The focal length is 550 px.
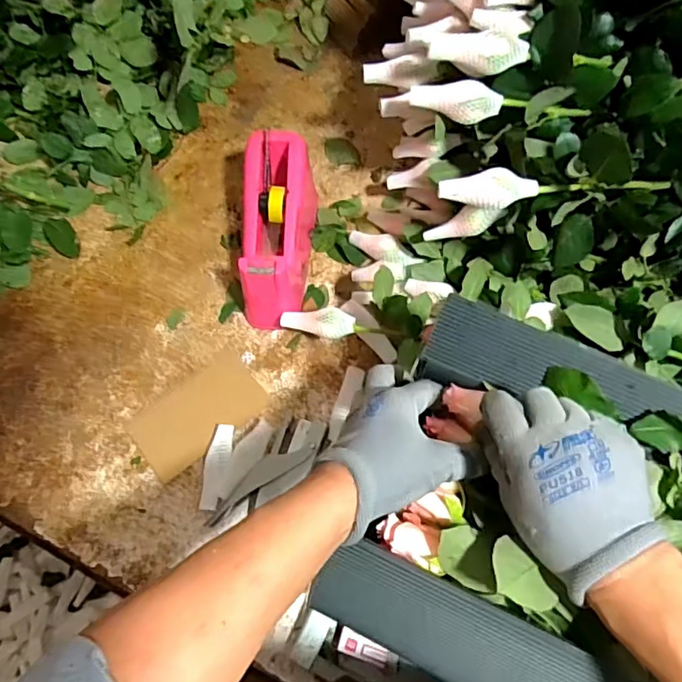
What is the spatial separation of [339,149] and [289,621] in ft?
1.853

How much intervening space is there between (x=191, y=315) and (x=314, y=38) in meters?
0.459

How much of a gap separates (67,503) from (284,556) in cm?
33.8

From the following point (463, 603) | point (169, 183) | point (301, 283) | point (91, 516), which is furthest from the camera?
point (169, 183)

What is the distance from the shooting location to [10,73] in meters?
0.766

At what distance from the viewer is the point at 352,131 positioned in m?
0.747

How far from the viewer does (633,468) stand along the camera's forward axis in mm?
345

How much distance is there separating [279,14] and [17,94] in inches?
15.24

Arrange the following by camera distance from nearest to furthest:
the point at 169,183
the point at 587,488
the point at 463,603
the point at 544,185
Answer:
the point at 587,488 < the point at 463,603 < the point at 544,185 < the point at 169,183

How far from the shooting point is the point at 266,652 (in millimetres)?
511

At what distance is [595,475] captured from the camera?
32.9 cm

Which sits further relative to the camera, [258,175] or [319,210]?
[319,210]

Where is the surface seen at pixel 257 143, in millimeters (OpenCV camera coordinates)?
(-93, -219, 613)

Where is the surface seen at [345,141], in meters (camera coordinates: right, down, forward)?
(0.007, -0.267, 0.743)

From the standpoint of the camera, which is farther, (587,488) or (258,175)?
(258,175)

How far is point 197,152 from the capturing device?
738mm

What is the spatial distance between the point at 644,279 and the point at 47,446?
65.3 centimetres

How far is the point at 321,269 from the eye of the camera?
67.2 centimetres

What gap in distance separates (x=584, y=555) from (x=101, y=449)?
47.2 cm

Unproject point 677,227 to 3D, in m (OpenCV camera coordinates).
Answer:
(0.294, -0.099, 0.483)

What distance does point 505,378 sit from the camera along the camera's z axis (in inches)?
16.83

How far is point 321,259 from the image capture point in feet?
2.218
